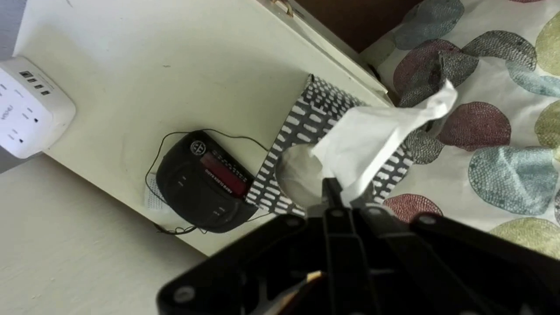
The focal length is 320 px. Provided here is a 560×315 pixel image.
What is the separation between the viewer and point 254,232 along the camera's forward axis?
4.52 inches

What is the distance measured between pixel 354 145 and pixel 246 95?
264 mm

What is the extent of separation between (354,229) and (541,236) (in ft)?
1.553

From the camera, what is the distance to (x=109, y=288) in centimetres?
44.4

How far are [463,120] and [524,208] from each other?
179 mm

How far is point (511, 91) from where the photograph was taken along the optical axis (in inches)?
21.06

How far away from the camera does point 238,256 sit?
0.101m

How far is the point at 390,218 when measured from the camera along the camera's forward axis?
0.124 meters

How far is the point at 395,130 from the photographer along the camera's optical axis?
144mm

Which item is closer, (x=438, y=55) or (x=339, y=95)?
(x=339, y=95)

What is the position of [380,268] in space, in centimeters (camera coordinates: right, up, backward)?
(3.2, -3.6, -10.5)

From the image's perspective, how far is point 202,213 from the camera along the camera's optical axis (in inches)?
16.39

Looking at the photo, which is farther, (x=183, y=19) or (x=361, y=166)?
(x=183, y=19)

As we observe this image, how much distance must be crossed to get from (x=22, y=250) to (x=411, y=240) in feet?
1.655

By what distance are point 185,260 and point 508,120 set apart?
1.877ft

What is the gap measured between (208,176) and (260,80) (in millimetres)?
136

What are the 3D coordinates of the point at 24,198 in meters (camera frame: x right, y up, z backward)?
(-0.374, -0.057, -0.466)

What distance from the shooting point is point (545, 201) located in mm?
446

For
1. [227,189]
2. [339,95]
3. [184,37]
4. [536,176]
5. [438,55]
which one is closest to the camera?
[339,95]

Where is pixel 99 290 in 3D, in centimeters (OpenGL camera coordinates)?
(-24.9, -17.8, -43.7)

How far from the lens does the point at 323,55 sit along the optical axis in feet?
1.216

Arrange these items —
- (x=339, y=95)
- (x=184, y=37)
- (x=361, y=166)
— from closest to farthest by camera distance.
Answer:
(x=361, y=166) < (x=339, y=95) < (x=184, y=37)

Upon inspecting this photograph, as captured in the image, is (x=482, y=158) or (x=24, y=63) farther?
(x=482, y=158)
